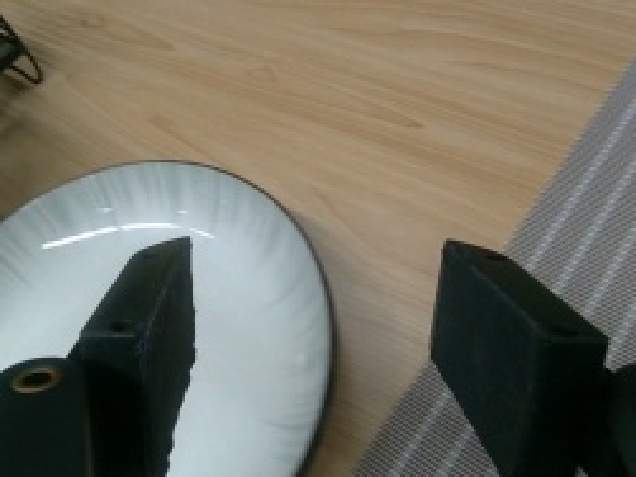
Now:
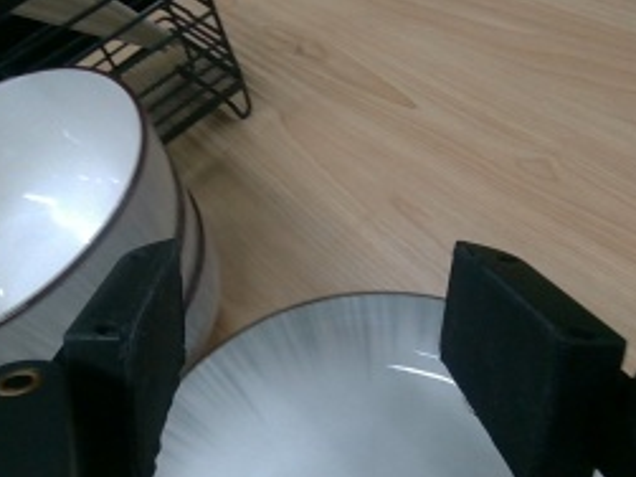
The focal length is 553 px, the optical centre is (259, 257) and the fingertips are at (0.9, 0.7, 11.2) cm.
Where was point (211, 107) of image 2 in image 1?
out of view
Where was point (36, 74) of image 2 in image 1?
out of view
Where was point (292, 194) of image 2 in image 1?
[75, 132]
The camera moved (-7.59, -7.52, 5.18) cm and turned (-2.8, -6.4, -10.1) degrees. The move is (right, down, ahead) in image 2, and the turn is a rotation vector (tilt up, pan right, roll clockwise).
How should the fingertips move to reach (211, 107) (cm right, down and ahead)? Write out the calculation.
Same point in image 1: out of view, so can't triangulate
Depth ≈ 29.9 cm
Right of the camera = (x - centre x) · depth / focal length = (211 - 259) · 29.9 / 553 = -2.6 cm
Down from the camera = (y - centre y) · depth / focal length = (107 - 257) · 29.9 / 553 = -8.1 cm
Offset = (right, down, depth) - fingertips = (-2.6, -8.1, 29.9) - (0.9, 0.7, 11.2) = (-3.5, -8.8, 18.7) cm
Between the fingers? no
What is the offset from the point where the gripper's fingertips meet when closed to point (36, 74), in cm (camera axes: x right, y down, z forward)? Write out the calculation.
Same point in image 1: out of view, so can't triangulate
Depth ≈ 20.1 cm
Right of the camera = (x - centre x) · depth / focal length = (36 - 259) · 20.1 / 553 = -8.1 cm
Down from the camera = (y - centre y) · depth / focal length = (74 - 257) · 20.1 / 553 = -6.7 cm
Offset = (right, down, depth) - fingertips = (-8.1, -6.7, 20.1) - (0.9, 0.7, 11.2) = (-9.0, -7.4, 8.9) cm
Between the fingers? no
